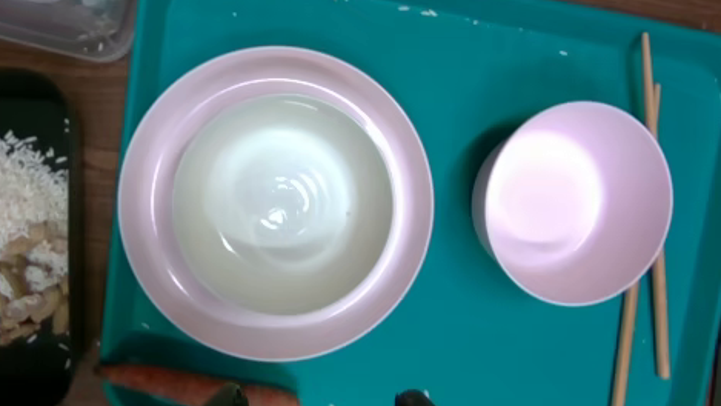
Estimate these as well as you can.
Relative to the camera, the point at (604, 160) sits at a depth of 332 millimetres.
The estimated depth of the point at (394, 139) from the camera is 309 millimetres.
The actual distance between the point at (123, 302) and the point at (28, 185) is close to 87 millimetres.
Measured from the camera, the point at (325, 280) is 304 millimetres away.
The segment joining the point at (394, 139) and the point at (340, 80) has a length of 47 millimetres.
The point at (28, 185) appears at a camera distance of 277 millimetres.
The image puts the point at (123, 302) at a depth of 287 millimetres.
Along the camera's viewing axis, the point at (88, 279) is 293 millimetres out.
